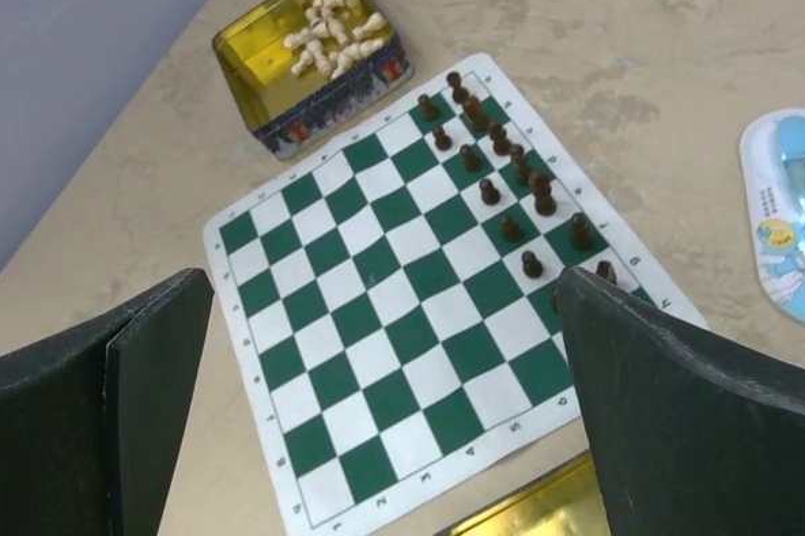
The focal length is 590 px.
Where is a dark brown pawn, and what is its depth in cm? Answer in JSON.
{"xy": [579, 223], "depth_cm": 42.2}
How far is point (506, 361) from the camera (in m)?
0.43
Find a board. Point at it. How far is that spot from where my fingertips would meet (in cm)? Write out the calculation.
Where the fingertips would meet: pixel (382, 279), depth ≈ 15.0 cm
Board: pixel (396, 328), depth ≈ 47.6 cm
Forward = object depth - fingertip depth = 47.6 - 15.0 = 32.6 cm
Right of the fingertips ≈ 0.7 cm
Down from the fingertips ≈ 7.3 cm
Distance = sqrt(forward^2 + right^2 + down^2) = sqrt(32.6^2 + 0.7^2 + 7.3^2) = 33.4 cm
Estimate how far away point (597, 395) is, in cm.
12.2
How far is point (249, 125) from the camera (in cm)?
57.5
